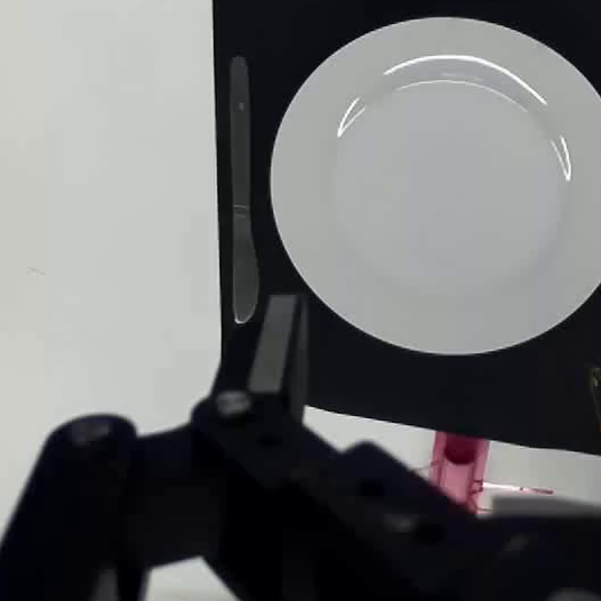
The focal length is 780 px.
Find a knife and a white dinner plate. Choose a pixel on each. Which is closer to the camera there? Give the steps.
Knife: at (243, 251), depth ≈ 59.7 cm
White dinner plate: at (451, 158), depth ≈ 52.5 cm
Compare the depths: 52.5 < 59.7
Closer to the camera: white dinner plate
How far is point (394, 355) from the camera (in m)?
0.607
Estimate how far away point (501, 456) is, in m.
0.628
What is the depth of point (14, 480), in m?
0.750
